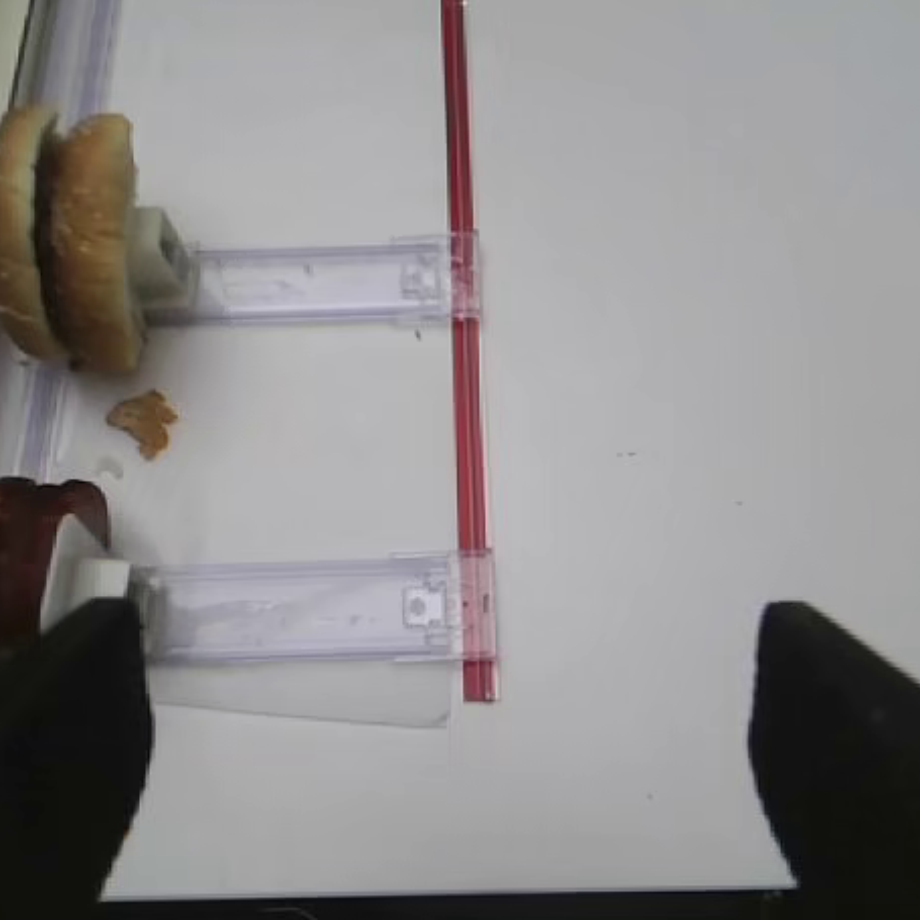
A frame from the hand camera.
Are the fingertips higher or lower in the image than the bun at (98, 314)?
In the image, the fingertips appear lower than the bun at (98, 314).

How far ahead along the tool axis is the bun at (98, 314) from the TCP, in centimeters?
Estimated 22.1 cm.

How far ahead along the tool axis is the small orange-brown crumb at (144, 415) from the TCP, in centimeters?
Estimated 25.3 cm.

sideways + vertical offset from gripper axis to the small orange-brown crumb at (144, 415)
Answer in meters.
The gripper should go 0.116 m left and 0.069 m down.

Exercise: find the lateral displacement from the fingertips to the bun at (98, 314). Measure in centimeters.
11.7 cm left, roughly.

